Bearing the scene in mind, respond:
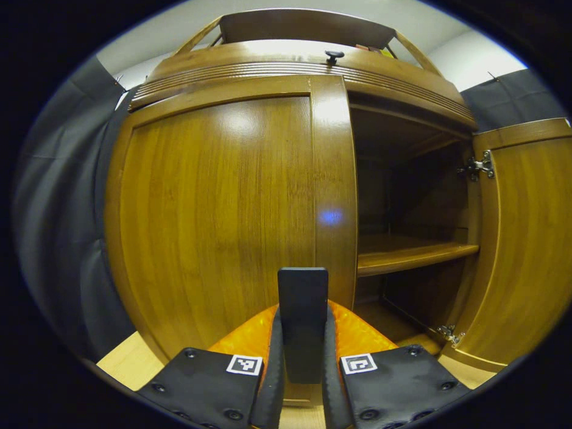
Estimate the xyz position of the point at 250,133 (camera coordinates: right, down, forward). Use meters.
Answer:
(-0.033, -0.082, 0.159)

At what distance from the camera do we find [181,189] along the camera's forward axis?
0.173 meters

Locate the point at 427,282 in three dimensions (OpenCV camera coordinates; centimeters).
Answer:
(33.2, 18.4, 34.7)

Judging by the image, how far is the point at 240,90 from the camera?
15.3cm

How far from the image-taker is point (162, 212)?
17.5 centimetres

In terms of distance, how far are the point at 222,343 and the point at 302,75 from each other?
25.7cm

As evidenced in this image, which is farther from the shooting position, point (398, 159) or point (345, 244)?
point (398, 159)

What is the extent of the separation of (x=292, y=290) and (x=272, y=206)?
0.080 m

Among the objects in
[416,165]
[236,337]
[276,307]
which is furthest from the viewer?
[416,165]

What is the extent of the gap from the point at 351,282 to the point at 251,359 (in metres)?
0.117

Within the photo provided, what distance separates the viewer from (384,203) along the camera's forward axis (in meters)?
0.557

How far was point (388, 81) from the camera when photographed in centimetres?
18.7

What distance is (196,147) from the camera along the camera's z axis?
17.0 cm

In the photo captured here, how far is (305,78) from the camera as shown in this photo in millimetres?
151

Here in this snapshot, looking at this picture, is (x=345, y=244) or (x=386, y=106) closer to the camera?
(x=345, y=244)

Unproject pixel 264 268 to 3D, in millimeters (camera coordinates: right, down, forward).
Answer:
(-20, 54, 166)

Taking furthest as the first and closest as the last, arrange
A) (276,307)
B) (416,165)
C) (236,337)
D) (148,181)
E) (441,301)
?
(416,165) > (441,301) > (148,181) > (276,307) > (236,337)

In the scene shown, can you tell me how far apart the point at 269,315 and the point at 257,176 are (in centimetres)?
13.0

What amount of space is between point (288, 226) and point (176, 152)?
0.481 ft

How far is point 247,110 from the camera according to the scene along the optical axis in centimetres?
15.7

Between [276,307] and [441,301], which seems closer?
[276,307]

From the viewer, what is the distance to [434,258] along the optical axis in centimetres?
20.5

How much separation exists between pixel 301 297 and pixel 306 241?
5.5cm
